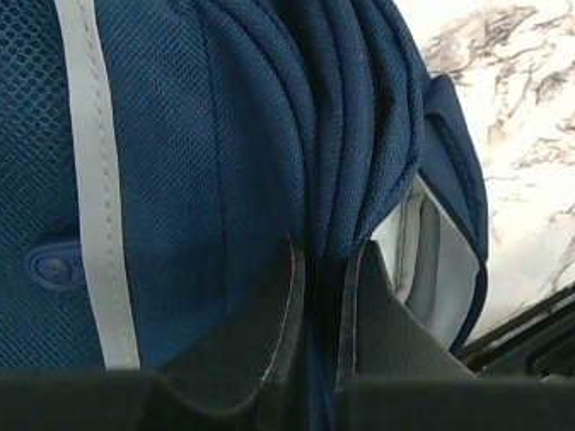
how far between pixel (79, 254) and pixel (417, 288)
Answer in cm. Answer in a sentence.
The Euclidean distance from pixel (79, 254) to pixel (417, 288) measures 25.9 cm.

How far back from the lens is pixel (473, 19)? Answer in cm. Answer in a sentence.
Along the camera's viewing axis, pixel (473, 19) is 37.4 cm out.

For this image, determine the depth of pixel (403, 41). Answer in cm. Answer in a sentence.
Seen from the camera, pixel (403, 41) lies at a depth of 13.7 cm.

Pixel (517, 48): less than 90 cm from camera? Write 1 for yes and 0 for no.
1

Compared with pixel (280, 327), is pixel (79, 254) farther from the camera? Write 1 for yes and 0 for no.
1

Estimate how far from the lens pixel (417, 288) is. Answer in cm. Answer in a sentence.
From the lens, pixel (417, 288) is about 39.0 cm away.

